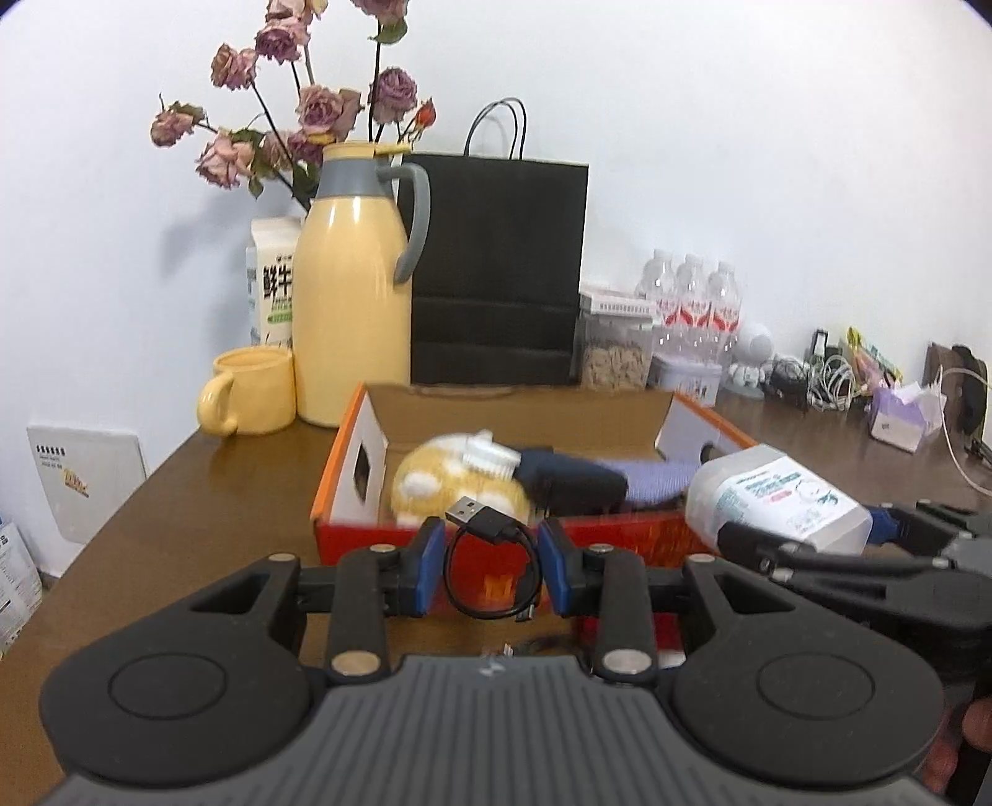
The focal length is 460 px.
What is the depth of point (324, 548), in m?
0.22
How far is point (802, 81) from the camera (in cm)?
58.1
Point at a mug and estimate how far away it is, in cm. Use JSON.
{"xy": [249, 395], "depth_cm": 44.5}
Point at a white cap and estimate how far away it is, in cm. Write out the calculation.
Pixel: (487, 457)
Endpoints: (466, 443), (516, 466)
Span in pixels = sqrt((516 - 466)**2 + (466 - 443)**2) = 55 px
Physical span ~ 3.8 cm
Depth = focal length * physical span / span in pixels = 460 * 3.8 / 55 = 31.8 cm
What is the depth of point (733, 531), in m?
0.18
